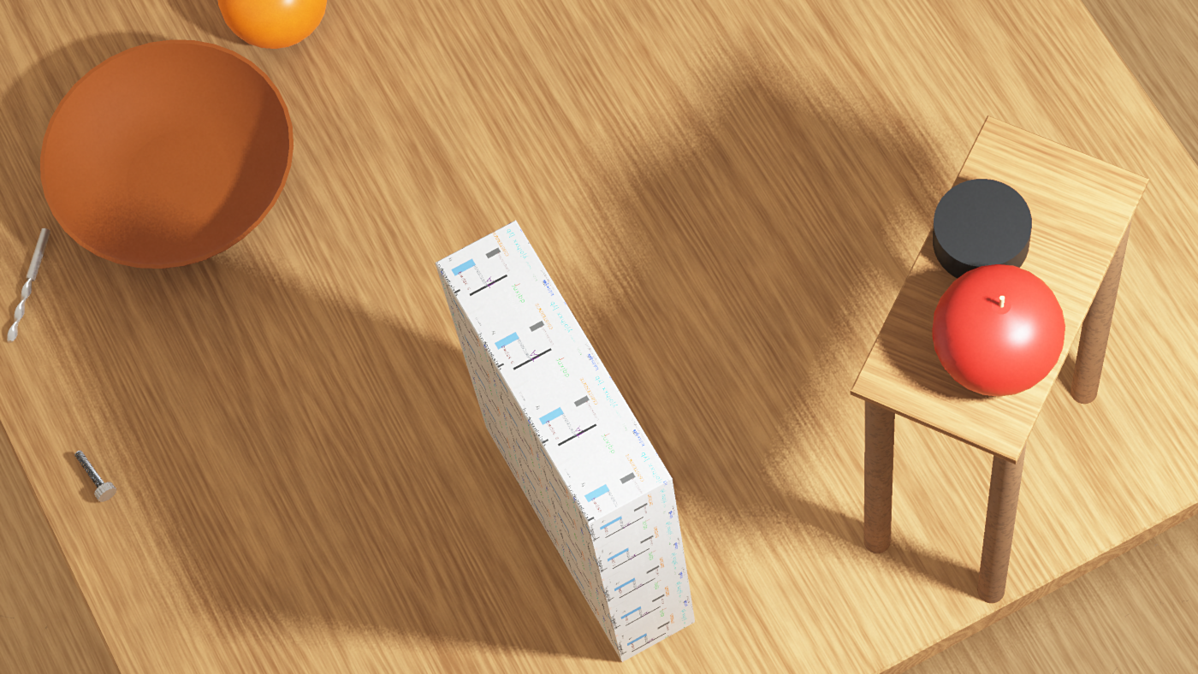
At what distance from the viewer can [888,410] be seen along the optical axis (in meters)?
1.663

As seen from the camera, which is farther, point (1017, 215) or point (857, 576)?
point (857, 576)

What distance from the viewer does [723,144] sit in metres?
2.061

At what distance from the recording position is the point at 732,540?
1.944m

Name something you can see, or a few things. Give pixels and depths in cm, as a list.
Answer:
- bowl [166,154]: 208.9 cm
- box [570,440]: 169.4 cm

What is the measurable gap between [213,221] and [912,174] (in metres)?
0.491

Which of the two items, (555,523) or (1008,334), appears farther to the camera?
(555,523)

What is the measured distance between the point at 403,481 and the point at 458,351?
0.332ft

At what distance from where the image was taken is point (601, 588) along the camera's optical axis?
1.794 m

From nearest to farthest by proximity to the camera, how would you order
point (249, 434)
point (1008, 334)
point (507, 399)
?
point (1008, 334), point (507, 399), point (249, 434)

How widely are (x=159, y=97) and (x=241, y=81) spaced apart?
64mm

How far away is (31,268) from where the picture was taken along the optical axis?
2059 millimetres

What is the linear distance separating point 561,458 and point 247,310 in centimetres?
42.4

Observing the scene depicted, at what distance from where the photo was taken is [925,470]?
6.406ft

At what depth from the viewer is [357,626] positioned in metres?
1.941

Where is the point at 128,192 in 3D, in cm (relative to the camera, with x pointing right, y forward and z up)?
(-33.3, 207.9, 10.2)

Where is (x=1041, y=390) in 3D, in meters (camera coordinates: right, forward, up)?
(0.250, 1.654, -0.030)

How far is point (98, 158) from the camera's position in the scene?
6.840 ft
